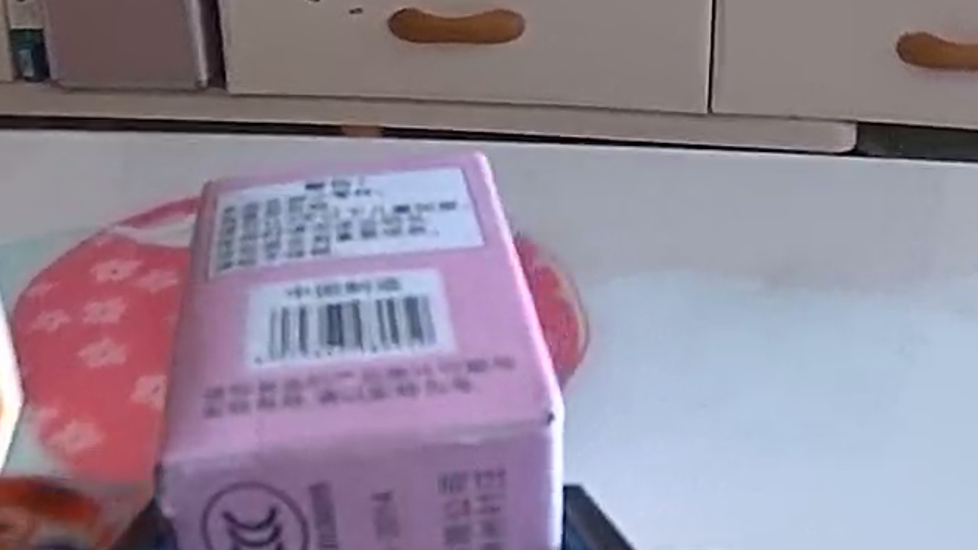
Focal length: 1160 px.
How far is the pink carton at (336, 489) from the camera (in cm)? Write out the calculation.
Physical size: about 3.7 cm
Edge pixels: (157, 489), (558, 489)
Size in the image = 558 - 157 = 401 px
Distance = focal length * physical size / size in the image = 1160 * 3.7 / 401 = 10.7 cm
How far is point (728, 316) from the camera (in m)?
0.263
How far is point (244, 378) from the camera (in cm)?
11.2
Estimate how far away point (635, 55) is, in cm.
115.7
